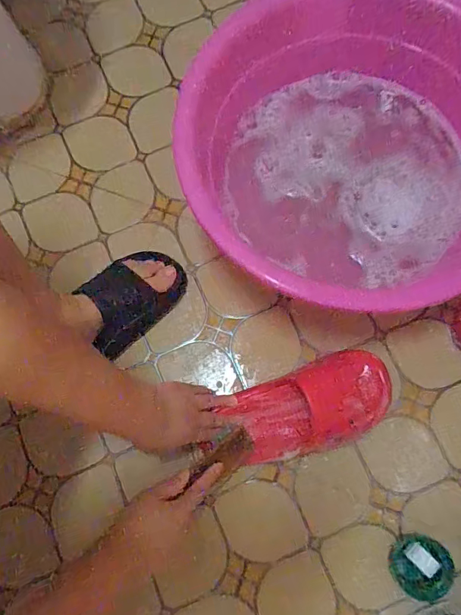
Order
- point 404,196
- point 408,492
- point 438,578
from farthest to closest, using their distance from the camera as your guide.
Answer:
point 404,196 > point 408,492 > point 438,578

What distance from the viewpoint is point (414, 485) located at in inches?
22.32

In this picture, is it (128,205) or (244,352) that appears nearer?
(244,352)

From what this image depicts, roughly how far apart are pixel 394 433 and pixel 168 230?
44.5cm

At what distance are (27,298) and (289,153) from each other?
0.419 metres

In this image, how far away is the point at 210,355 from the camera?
629mm

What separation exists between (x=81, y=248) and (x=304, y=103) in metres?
0.403

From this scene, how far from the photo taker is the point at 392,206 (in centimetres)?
62.2

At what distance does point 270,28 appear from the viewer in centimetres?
62.2

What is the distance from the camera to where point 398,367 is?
24.34 inches

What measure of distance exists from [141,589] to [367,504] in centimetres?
30.3

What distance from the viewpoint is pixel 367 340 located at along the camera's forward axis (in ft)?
2.069

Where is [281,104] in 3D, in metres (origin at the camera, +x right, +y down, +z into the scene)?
(0.075, -0.301, 0.664)

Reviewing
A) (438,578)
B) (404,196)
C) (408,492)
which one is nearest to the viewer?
(438,578)

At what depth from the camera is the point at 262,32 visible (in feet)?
2.047

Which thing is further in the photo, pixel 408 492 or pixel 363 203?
pixel 363 203

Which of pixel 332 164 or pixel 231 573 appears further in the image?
pixel 332 164

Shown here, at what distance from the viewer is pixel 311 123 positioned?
2.172ft

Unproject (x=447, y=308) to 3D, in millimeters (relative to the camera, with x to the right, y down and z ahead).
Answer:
(309, 2, 618)

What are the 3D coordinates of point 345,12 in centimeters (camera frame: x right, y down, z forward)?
(15.8, -40.6, 61.8)

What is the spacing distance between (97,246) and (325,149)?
375 millimetres

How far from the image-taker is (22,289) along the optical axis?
0.530m

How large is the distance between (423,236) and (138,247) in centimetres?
41.1
